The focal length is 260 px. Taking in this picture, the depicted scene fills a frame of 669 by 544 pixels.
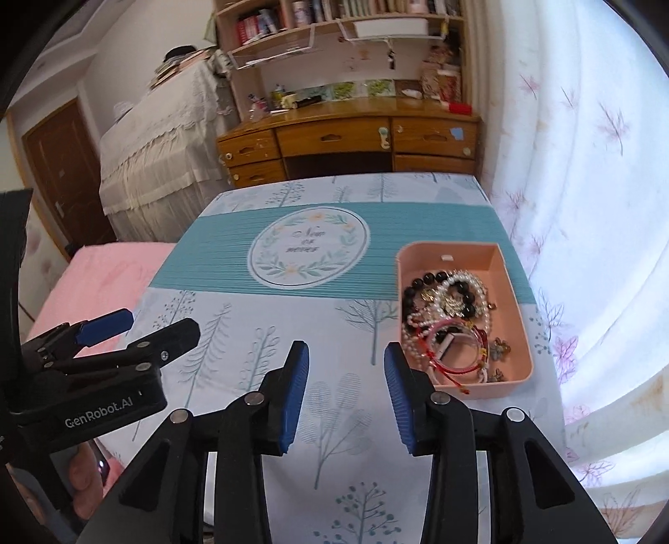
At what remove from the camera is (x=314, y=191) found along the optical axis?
61.5 cm

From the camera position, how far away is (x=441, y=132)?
97.6 centimetres

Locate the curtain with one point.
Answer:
(586, 209)

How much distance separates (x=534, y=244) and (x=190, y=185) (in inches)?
72.64

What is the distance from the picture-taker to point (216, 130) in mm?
1353

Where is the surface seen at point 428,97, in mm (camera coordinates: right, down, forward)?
(547, -1204, 1256)

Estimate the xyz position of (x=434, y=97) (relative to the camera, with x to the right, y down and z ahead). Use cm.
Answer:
(56.7, -116.8, 120.8)

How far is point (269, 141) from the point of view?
120.7 cm

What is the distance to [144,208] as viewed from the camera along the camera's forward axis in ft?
5.242

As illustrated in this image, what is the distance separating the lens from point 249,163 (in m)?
1.304

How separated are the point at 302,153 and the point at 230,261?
0.995 meters

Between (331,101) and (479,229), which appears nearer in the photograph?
(479,229)

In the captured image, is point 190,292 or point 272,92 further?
point 272,92

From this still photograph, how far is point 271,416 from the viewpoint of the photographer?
0.074 m

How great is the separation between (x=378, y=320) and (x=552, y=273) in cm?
40.9

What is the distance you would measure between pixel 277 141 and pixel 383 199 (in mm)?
990

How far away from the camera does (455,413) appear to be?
70mm

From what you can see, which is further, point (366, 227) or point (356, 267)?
point (366, 227)
